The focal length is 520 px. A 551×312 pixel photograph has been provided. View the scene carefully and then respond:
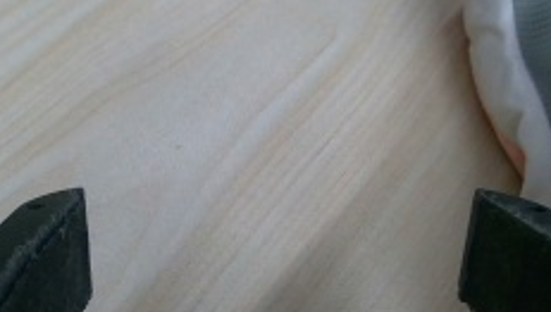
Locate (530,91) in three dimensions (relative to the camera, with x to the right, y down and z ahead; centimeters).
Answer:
(6.3, -1.6, 13.6)

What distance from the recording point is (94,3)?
156mm

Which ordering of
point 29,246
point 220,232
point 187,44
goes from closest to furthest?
point 29,246, point 220,232, point 187,44

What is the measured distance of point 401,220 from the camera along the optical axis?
14.2cm

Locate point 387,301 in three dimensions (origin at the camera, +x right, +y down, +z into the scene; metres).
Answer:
(0.028, 0.037, 0.132)

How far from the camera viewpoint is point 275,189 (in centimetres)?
14.0

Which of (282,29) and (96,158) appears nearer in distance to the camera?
(96,158)

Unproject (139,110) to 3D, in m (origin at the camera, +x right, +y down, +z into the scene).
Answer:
(-0.038, -0.013, 0.144)

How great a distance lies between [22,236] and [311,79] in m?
0.102

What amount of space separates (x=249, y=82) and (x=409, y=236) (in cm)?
6.2

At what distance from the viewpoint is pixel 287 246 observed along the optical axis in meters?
0.134

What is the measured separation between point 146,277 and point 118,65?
0.063 m

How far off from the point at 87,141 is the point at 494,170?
11.4cm

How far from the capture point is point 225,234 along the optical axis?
133 millimetres

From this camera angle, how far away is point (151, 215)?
13.2 centimetres

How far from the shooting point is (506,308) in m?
0.086

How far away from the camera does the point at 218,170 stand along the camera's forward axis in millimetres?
140

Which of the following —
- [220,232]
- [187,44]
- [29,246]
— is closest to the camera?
[29,246]

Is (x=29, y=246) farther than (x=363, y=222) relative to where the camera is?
No

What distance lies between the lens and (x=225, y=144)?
0.143 meters

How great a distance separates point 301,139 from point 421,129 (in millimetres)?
35

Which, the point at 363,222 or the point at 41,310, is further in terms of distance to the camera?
the point at 363,222

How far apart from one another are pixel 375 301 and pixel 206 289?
4.3cm
